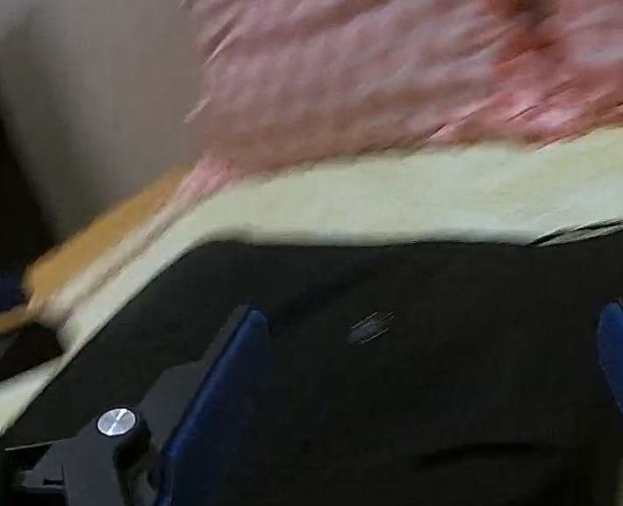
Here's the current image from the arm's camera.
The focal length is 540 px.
what is distance between the surface at column 397, row 126 and the surface at column 153, row 332

I get 32.5 centimetres.

Distance of the surface at column 280, row 297 from the lens?

30.5 centimetres.

I'd like the distance from the camera to the surface at column 119, row 74.

Looks like 93.7 centimetres.

